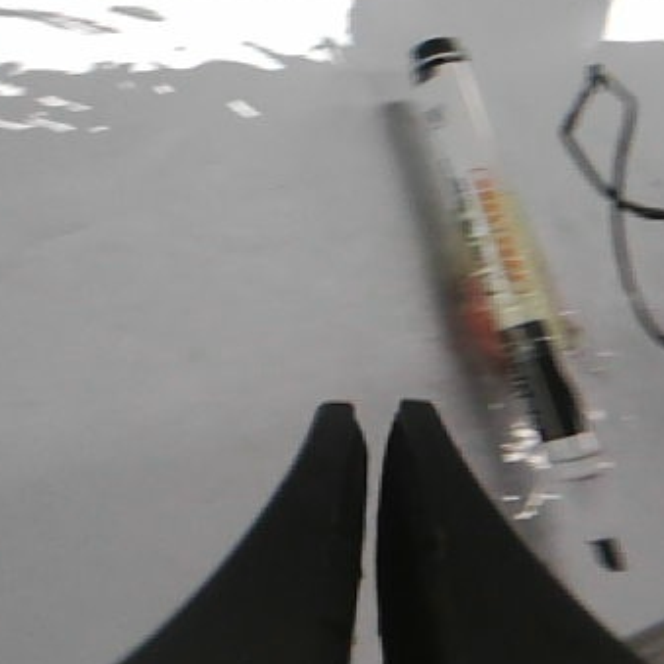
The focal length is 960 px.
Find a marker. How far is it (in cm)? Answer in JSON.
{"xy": [520, 330], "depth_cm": 23.7}
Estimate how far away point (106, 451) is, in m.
0.20
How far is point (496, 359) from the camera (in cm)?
25.0
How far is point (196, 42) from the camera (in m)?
0.25
